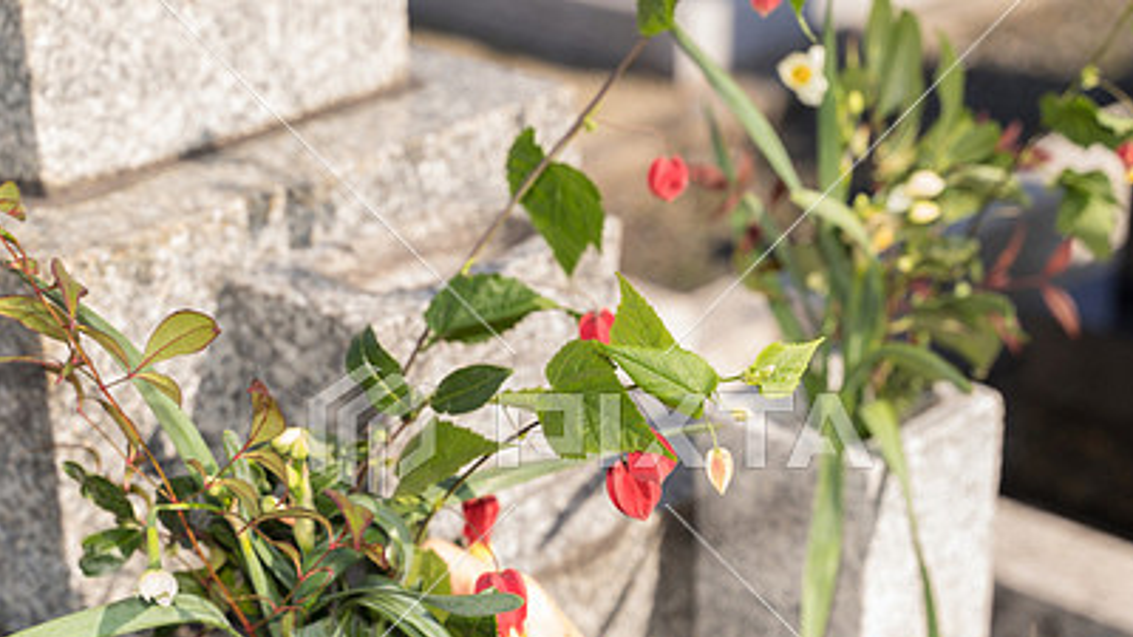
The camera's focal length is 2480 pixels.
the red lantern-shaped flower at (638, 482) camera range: 3.1 ft
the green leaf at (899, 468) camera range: 4.2 ft
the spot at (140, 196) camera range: 4.0 ft
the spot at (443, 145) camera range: 4.4 ft
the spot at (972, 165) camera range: 4.4 ft
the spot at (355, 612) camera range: 3.5 ft
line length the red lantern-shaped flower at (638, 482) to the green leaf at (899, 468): 1.2 ft
